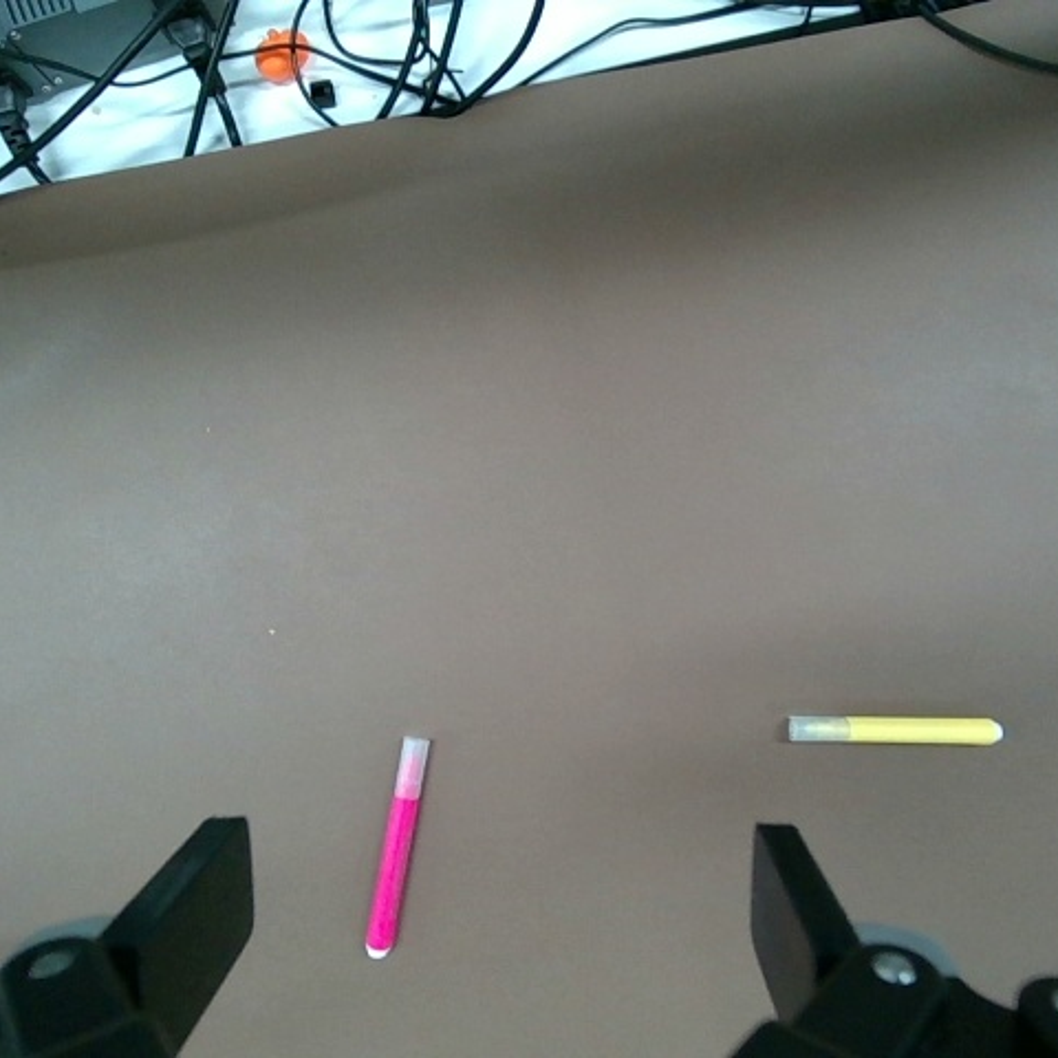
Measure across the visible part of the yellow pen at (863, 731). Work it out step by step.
Real size ≈ 13.9 cm
Endpoints: (787, 731), (1003, 731)
Size in pixels = 1003 - 787 = 216 px
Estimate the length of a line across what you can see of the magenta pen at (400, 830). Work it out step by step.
Real size ≈ 13.3 cm
Endpoints: (377, 956), (418, 737)
Size in pixels = √((418 - 377)² + (956 - 737)²) = 223 px
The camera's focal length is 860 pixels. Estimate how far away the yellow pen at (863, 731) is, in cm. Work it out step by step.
Depth = focal length × real size / size in pixels = 860 × 13.9 / 216 = 55.3 cm
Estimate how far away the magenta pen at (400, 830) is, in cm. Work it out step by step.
Depth = focal length × real size / size in pixels = 860 × 13.3 / 223 = 51.3 cm
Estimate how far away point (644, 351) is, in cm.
54.9
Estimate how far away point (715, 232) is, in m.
0.555
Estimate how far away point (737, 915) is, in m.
0.531
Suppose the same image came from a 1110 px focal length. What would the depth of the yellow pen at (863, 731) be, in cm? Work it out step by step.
Depth = focal length × real size / size in pixels = 1110 × 13.9 / 216 = 71.4 cm
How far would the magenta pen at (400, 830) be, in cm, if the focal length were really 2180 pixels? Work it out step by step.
Depth = focal length × real size / size in pixels = 2180 × 13.3 / 223 = 130.0 cm
